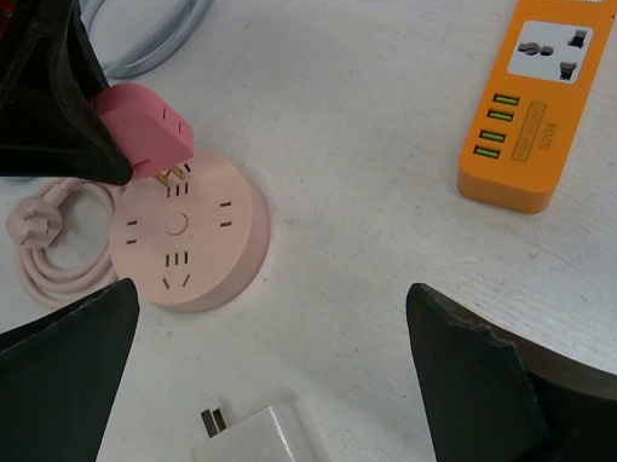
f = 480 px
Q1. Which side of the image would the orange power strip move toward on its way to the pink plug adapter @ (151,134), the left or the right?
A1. left

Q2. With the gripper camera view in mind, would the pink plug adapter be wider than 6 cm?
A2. No.

